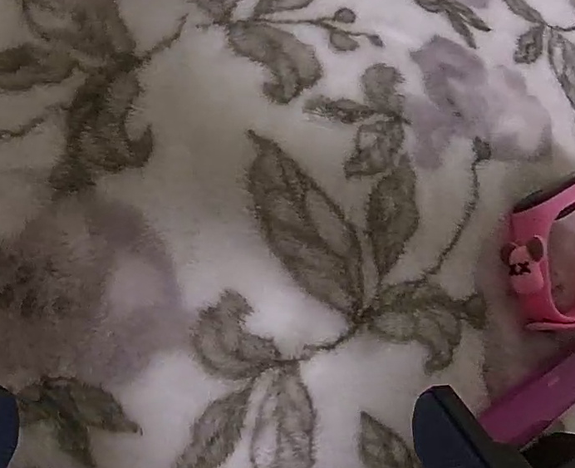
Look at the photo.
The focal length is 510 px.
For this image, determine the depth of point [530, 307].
15.9 centimeters
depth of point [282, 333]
13.8 centimeters
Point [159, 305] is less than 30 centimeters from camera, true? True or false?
True
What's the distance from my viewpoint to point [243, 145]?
14.7 centimeters
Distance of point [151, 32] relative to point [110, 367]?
10.1 centimeters
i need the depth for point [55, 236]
12.6 centimeters
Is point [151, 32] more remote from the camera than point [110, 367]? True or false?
True
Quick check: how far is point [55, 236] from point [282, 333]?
6.7 centimeters
